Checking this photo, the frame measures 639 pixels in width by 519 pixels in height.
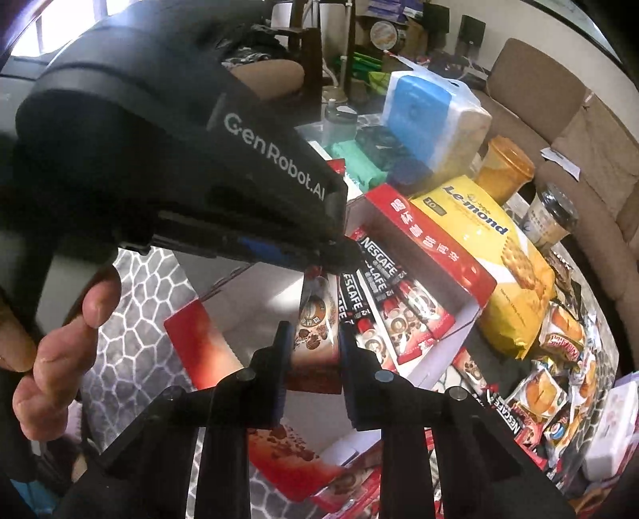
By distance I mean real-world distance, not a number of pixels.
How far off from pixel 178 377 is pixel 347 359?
18.7 cm

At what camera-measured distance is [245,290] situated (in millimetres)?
195

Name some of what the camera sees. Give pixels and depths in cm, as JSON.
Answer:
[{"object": "box", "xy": [435, 256], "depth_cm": 20.0}]

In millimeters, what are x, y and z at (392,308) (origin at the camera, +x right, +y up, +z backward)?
(73, -40, -222)

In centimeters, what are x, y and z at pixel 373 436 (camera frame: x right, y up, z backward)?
(3.5, -10.2, -11.8)

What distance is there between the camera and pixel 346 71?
993mm

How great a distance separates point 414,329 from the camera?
210mm

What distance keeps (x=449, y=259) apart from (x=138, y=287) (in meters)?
0.334

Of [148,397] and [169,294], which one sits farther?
[169,294]

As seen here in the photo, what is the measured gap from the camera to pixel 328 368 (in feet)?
0.307

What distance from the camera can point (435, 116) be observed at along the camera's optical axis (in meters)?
0.249

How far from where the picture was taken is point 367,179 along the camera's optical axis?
290mm

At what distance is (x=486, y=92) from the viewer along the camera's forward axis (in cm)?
76.2

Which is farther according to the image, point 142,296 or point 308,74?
point 308,74

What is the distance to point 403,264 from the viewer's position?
241 mm

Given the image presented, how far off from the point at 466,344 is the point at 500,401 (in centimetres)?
7.5

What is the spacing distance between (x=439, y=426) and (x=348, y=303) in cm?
16.9

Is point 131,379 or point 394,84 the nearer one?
point 131,379
